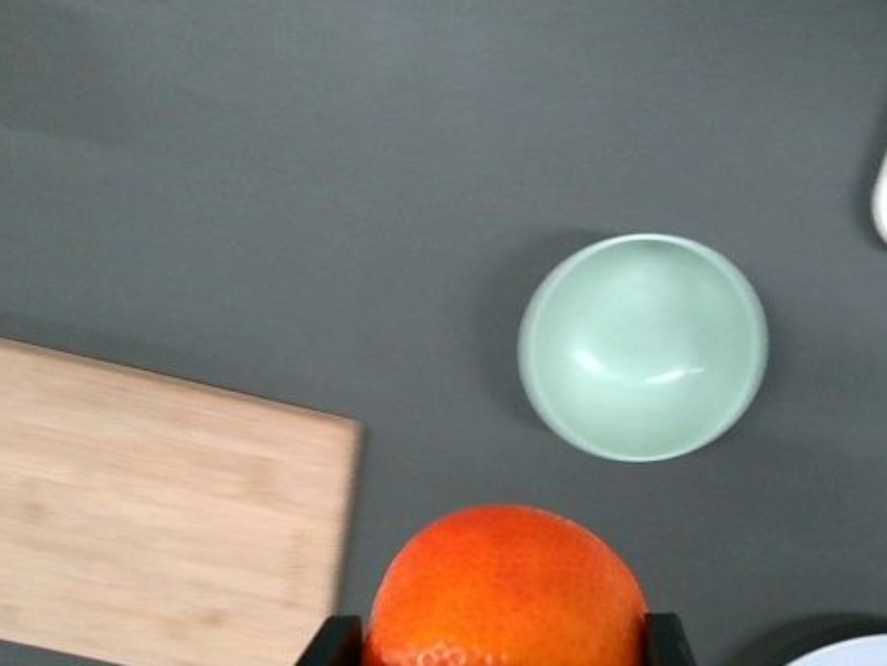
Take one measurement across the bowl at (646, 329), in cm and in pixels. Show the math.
True size ≈ 14.1 cm
Edge pixels: (519, 348), (767, 348)
Size in pixels = 767 − 519 = 248 px
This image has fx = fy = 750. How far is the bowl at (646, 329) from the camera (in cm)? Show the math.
Distance from the camera = focal length × true size ÷ size in pixels = 750 × 14.1 ÷ 248 = 42.6 cm
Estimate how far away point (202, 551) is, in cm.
52.5
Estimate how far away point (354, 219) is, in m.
0.46
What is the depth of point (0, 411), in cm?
49.3
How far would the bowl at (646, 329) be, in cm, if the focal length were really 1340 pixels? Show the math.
Distance from the camera = focal length × true size ÷ size in pixels = 1340 × 14.1 ÷ 248 = 76.2 cm
